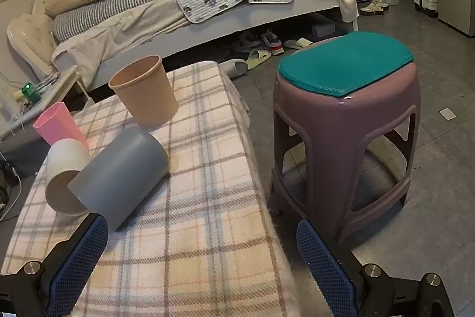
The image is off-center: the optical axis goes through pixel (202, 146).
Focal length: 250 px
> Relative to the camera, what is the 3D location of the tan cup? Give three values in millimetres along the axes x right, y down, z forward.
(-81, -72, 339)
